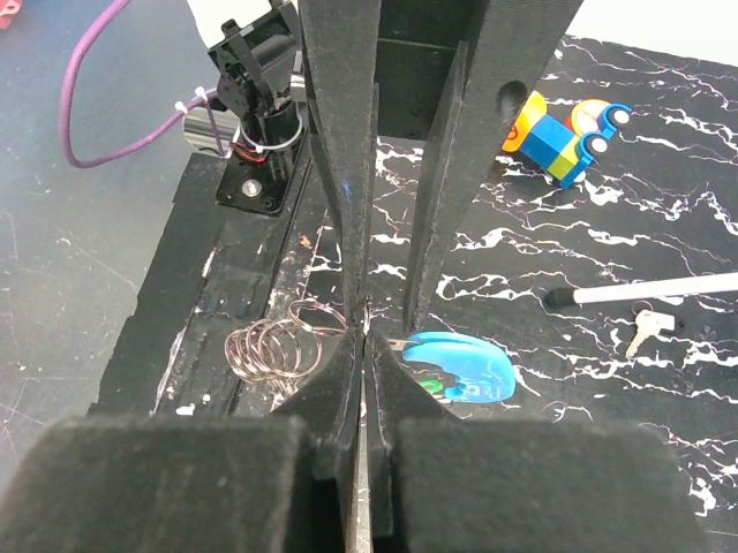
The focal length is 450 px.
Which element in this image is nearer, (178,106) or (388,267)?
(388,267)

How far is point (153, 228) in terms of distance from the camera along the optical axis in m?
0.455

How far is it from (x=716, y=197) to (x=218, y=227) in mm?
546

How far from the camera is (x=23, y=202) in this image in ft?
1.508

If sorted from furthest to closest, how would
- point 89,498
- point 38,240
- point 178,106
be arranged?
point 178,106 > point 38,240 > point 89,498

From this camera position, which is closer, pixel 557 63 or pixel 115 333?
pixel 115 333

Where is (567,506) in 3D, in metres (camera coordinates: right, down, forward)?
(0.013, 0.015, 0.029)

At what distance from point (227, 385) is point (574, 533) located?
1.355 ft

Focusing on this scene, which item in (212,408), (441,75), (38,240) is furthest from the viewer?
(38,240)

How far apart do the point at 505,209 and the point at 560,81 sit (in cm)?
20.3

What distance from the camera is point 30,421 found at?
1.262 feet

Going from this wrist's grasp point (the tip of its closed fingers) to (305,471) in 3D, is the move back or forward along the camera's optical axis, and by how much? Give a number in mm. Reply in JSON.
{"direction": "back", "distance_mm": 110}

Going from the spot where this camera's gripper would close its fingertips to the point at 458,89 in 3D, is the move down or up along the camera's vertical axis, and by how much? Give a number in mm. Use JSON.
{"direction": "up", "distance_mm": 70}

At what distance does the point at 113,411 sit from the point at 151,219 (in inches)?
7.47

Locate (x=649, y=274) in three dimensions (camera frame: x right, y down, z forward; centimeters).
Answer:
(28.9, -0.7, 46.2)

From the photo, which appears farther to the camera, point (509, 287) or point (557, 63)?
point (557, 63)

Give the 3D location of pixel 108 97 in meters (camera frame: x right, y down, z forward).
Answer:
(-0.299, -0.211, 0.512)

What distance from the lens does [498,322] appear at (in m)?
0.437

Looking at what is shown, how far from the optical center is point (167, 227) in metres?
0.456

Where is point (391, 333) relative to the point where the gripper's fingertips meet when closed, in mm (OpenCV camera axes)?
(22, 29, 277)

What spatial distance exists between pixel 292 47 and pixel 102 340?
31.1 cm

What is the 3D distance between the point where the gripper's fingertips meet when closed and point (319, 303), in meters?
0.289

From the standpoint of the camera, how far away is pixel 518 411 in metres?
0.407

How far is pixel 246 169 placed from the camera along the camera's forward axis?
1.566 ft

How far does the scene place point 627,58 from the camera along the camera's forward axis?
57.0 cm

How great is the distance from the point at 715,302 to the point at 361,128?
19.31 inches

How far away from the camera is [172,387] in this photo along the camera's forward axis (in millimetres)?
402
